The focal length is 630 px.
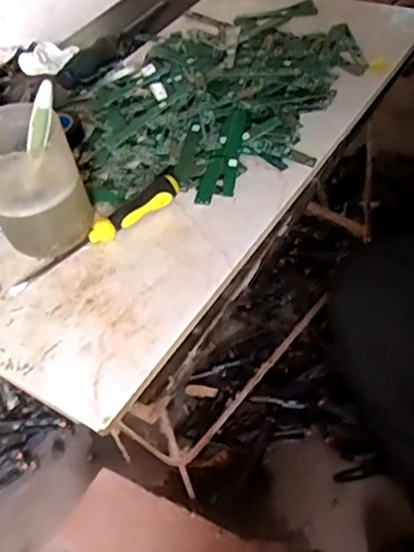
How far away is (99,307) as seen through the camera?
18.54 inches

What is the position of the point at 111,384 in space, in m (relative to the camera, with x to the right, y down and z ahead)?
(-0.064, 0.073, 0.425)

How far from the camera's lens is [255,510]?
0.792 m

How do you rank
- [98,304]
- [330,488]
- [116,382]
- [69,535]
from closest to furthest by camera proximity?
[116,382] < [98,304] < [69,535] < [330,488]

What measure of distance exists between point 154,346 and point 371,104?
333 millimetres

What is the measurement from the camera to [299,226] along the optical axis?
1.008 m

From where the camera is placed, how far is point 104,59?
700mm

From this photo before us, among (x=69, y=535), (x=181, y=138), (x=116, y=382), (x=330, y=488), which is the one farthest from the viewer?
(x=330, y=488)

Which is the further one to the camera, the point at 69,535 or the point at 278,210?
the point at 69,535

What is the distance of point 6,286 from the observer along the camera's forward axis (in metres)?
0.499

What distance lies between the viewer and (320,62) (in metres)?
0.613

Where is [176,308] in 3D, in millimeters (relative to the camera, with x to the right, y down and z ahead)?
(-22, 23, 459)

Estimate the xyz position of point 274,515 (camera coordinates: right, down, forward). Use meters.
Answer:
(0.084, 0.295, 0.784)

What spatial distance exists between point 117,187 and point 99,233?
6.2 centimetres

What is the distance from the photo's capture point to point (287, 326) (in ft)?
3.096

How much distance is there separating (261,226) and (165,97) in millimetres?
171

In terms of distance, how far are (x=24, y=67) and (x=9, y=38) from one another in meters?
0.771

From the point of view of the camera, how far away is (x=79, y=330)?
0.458 m

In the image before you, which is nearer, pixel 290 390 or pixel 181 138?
pixel 181 138

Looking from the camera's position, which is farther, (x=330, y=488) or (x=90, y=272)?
(x=330, y=488)

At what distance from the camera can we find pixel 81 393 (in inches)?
16.55

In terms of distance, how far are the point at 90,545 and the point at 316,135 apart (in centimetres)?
48.4

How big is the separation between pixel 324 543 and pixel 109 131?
0.529 m
